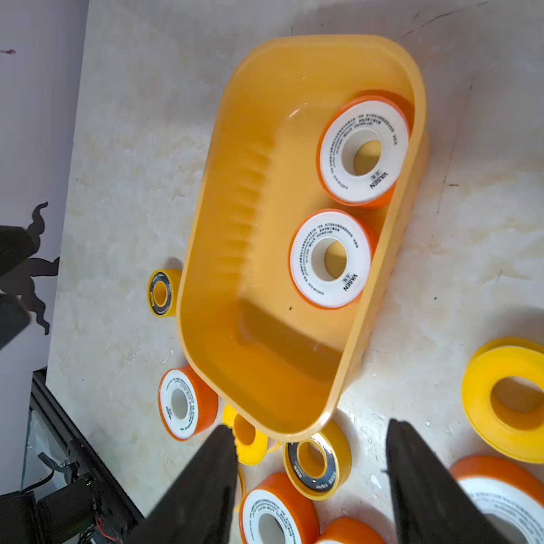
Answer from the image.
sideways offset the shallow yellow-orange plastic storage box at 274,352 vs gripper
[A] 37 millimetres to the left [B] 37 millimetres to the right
A
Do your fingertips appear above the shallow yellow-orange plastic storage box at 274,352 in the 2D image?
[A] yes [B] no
B
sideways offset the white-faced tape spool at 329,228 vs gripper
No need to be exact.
11 millimetres to the right
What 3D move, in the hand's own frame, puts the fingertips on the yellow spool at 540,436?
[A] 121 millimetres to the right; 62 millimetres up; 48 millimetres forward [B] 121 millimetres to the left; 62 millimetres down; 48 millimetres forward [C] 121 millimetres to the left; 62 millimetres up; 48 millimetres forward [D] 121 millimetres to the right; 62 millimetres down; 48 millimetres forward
D
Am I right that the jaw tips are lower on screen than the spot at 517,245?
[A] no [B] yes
B
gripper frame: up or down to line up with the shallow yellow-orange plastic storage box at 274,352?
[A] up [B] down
B
